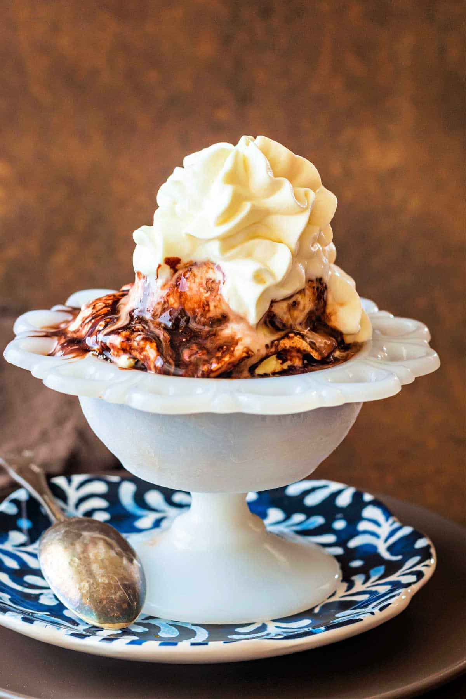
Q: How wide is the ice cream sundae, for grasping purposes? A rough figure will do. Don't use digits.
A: One hundred two millimetres
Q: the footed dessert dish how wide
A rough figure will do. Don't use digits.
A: One hundred thirty-six millimetres
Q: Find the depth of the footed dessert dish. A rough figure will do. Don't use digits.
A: Four hundred eight millimetres
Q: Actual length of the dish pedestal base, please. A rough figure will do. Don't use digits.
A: Sixty-nine millimetres
